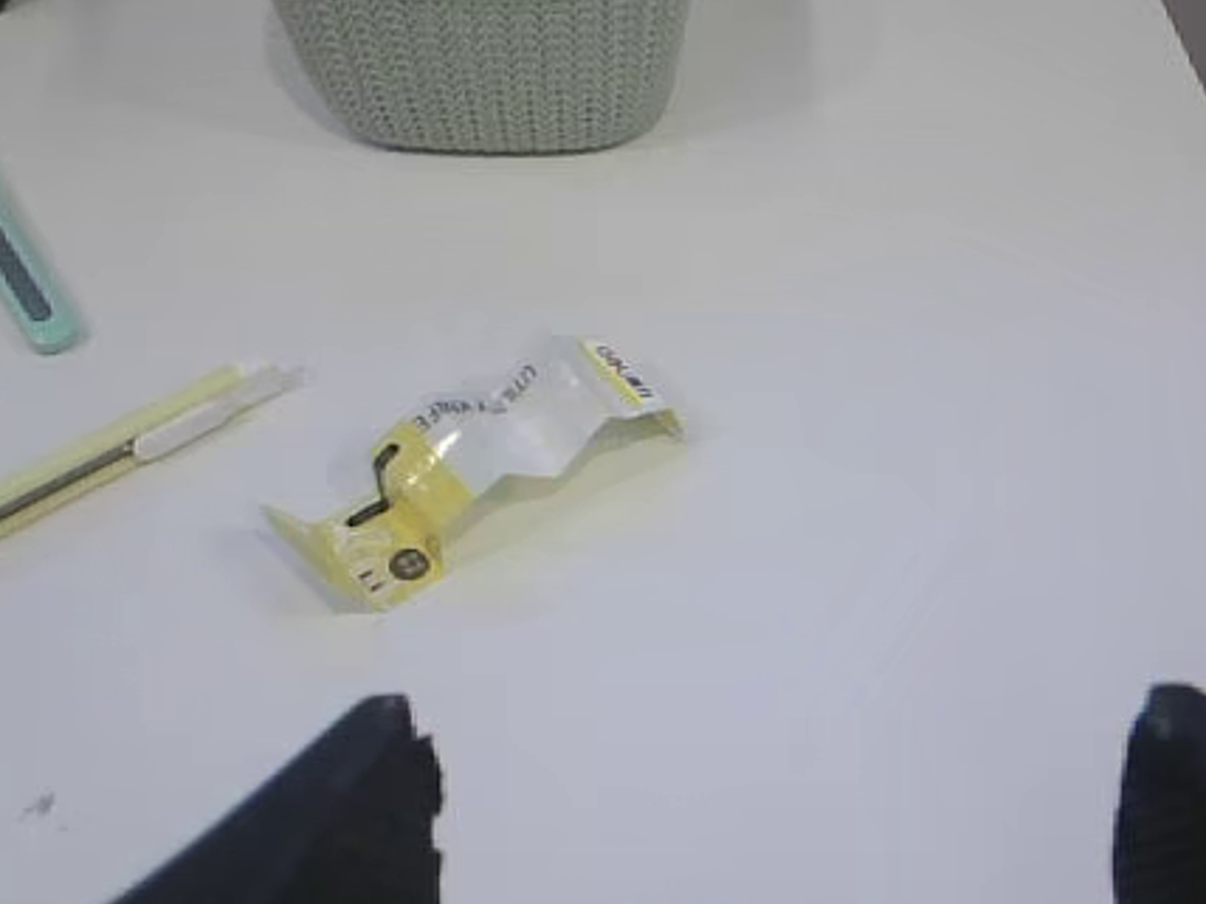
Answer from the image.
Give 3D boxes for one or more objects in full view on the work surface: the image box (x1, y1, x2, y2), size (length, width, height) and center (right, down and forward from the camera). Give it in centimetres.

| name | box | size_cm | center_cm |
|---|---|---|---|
| clear plastic packet | [265, 338, 682, 608] | [11.0, 4.0, 3.1] | [-3.5, 0.5, 41.1] |

